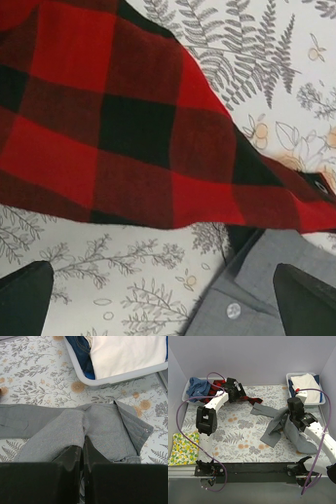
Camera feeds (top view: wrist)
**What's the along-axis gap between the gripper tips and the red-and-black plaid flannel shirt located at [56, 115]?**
~2.8 inches

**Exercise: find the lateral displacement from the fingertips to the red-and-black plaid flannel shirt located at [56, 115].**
2.0 inches to the left

